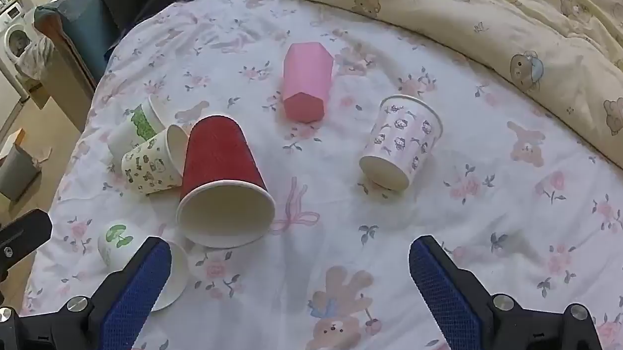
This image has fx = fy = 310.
In this image, the depth of the pink faceted cup seen at 308,62 is roughly 14.6 in.
The breadth of the pink faceted cup seen at 308,62 is about 2.3 in.
The bear-print cup seen at 405,131 lies at roughly 10.3 in from the camera.
The z-distance from the camera to the dark red ribbed paper cup seen at 242,217 is 10.9 in.
The actual distance between the dark red ribbed paper cup seen at 242,217 and the pink faceted cup seen at 308,62 is close to 8.2 in.
